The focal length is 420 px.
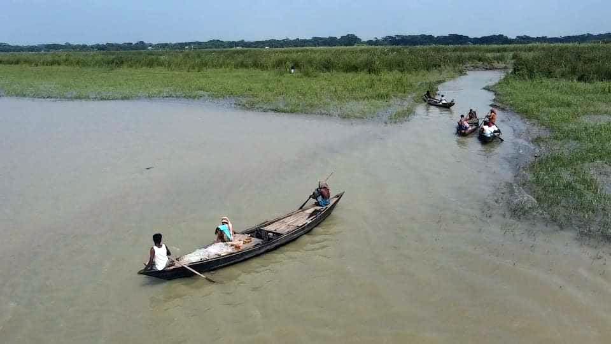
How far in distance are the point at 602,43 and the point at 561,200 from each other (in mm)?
67526

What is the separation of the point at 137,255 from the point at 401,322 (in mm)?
5931

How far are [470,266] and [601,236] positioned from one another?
3.47 metres

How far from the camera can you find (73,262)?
361 inches

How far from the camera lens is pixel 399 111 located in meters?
23.8

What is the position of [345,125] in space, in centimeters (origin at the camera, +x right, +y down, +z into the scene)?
(203, -235, 2125)

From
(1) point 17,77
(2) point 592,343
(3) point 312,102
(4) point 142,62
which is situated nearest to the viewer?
(2) point 592,343

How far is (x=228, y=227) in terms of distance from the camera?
9.32 meters

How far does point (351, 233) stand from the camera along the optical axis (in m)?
10.4

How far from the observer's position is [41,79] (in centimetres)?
3947

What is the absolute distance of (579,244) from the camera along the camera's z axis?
30.6ft

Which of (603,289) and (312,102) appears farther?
(312,102)

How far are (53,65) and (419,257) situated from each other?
186 feet

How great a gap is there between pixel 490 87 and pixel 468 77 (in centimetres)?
960

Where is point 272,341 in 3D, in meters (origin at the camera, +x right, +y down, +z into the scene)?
(-0.55, 2.79, 6.87)

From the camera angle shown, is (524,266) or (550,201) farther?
(550,201)

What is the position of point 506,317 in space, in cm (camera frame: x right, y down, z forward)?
(350, 253, 727)

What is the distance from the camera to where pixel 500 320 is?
23.6 feet

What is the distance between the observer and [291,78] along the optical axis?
118 feet

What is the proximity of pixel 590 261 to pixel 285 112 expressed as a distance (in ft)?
59.1

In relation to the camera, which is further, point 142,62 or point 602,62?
point 142,62

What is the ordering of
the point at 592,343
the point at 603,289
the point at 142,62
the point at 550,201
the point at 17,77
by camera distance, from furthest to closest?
the point at 142,62 > the point at 17,77 > the point at 550,201 > the point at 603,289 > the point at 592,343

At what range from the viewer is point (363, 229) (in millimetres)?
10555
